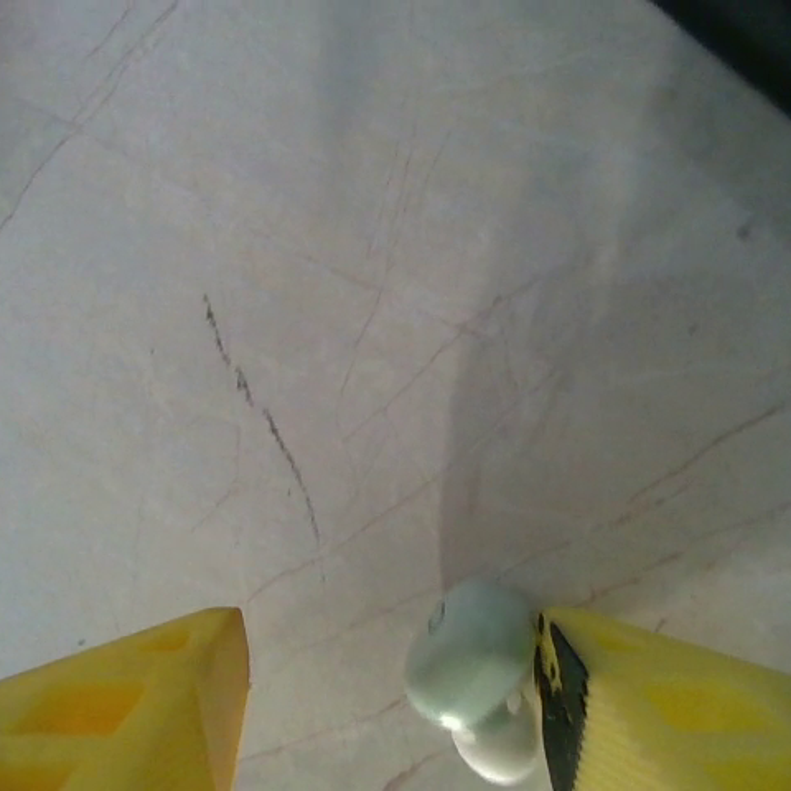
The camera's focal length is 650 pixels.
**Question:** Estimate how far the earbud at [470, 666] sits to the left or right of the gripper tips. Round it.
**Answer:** I'd say 1 centimeter right.

